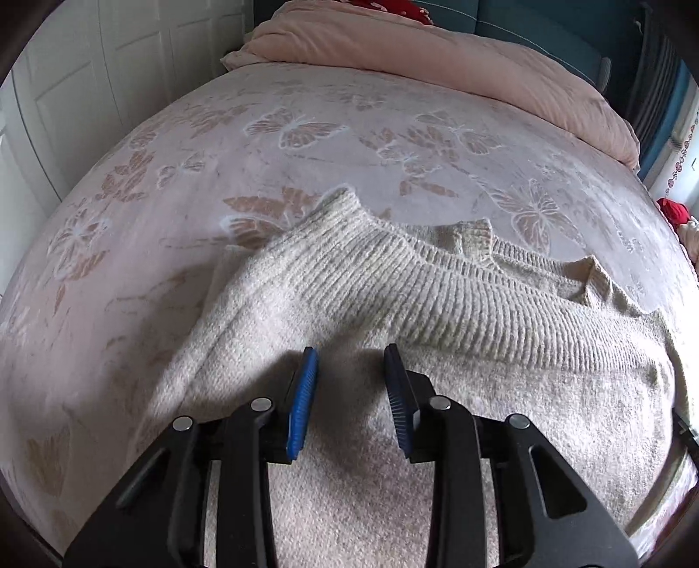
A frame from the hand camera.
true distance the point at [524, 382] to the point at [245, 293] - 0.14 metres
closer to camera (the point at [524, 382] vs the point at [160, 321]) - the point at [524, 382]
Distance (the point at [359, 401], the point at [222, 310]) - 0.07 metres
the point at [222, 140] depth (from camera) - 0.25 metres
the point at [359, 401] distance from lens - 0.10 metres
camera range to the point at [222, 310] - 0.11 metres
